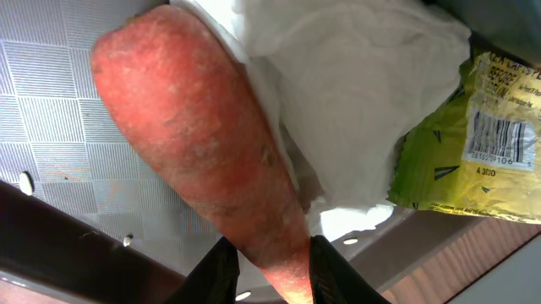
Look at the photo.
**Question:** What's nearer the camera in this picture, point [141, 258] or point [235, 110]?
**Answer:** point [235, 110]

**Question:** Give me the depth of point [352, 71]. I need it in millimetres. Just the number.
**Answer:** 78

**Question:** need distance point [90, 266] to point [339, 151]
I need it in millimetres. Just the number.
**Answer:** 84

**Question:** How far off is point [258, 141] from whoever took this picture in millimetres? Just the number.
**Answer:** 70

